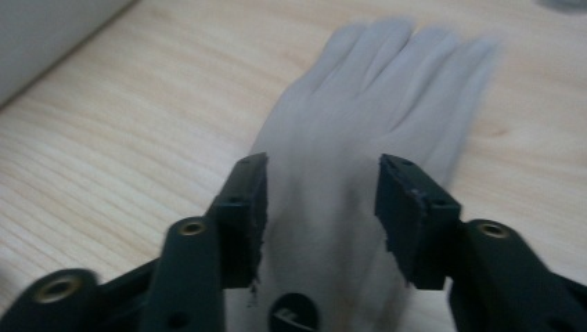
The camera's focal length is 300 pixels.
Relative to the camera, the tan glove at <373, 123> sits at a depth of 160 mm.
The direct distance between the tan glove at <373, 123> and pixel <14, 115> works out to 205 mm.
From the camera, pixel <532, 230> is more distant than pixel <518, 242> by 73 mm.
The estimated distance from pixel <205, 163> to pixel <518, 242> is 132 mm.
